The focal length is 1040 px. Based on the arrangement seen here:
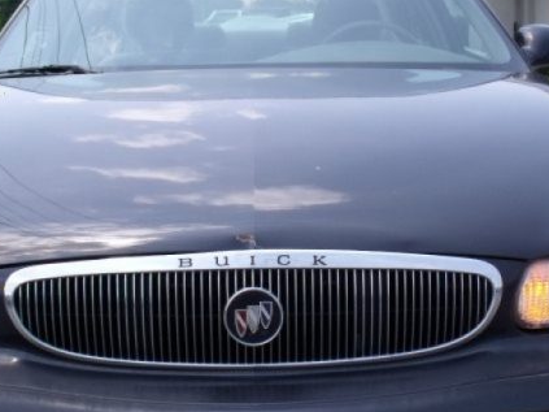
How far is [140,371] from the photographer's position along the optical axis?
1.94m

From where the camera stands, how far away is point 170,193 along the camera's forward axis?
2.09m

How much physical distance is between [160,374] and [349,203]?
0.50 metres

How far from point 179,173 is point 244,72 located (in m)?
0.87

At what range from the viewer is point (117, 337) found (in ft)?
6.42

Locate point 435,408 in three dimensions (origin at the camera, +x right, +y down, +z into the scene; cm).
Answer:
(29, 36, 187)

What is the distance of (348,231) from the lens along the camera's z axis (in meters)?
1.99

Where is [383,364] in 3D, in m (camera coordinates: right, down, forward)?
(0.20, 0.30, 1.95)

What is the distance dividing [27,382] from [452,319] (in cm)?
81

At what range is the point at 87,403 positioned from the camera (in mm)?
1880

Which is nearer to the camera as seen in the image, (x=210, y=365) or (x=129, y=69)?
(x=210, y=365)

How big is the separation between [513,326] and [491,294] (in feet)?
0.26

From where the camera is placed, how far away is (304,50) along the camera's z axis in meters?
3.25

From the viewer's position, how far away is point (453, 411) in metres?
1.87

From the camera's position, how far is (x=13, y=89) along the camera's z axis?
2935 mm

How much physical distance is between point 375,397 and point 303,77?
1.26 m

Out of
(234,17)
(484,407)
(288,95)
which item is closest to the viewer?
(484,407)

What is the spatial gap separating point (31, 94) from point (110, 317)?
1084 millimetres

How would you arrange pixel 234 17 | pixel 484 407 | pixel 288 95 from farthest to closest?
pixel 234 17, pixel 288 95, pixel 484 407

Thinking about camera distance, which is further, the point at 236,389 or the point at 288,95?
the point at 288,95

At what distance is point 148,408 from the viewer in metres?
1.86

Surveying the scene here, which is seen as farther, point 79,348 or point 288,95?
point 288,95

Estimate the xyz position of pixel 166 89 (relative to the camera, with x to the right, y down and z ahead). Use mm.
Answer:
(-289, -313, 2788)
